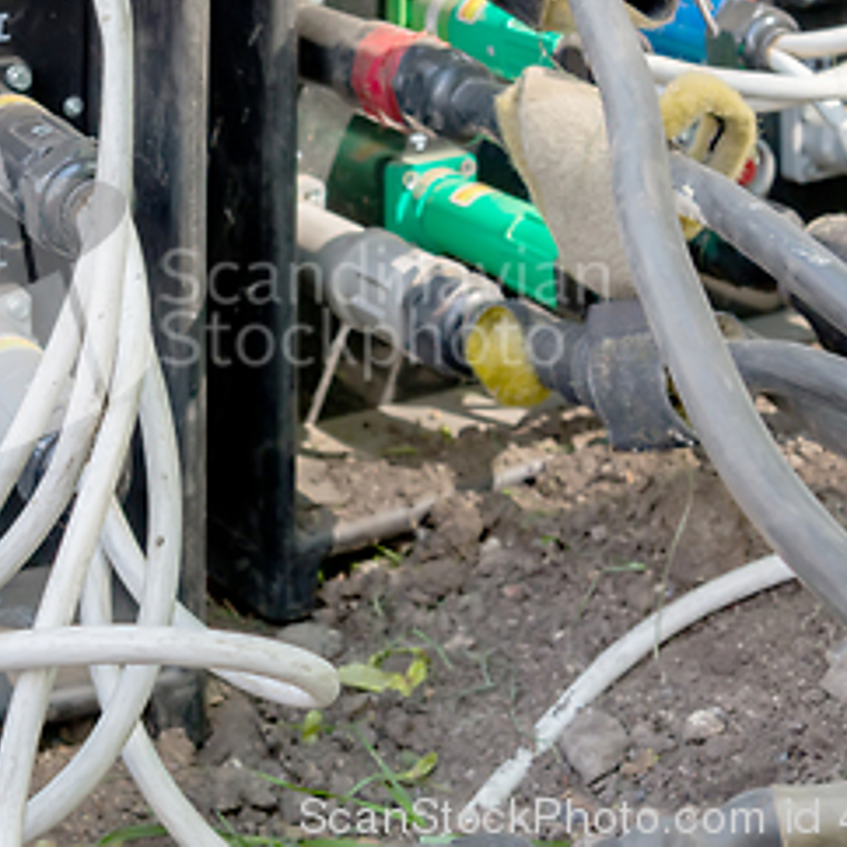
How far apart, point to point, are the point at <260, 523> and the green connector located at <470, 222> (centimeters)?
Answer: 24.6 centimeters
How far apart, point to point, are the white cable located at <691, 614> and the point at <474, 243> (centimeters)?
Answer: 30.6 centimeters
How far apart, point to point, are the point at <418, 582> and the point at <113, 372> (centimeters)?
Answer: 45.3 centimeters
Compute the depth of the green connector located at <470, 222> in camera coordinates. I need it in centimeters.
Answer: 178.6 centimeters
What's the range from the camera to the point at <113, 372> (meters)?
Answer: 1.328 meters
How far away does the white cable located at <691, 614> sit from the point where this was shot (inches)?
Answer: 62.5 inches
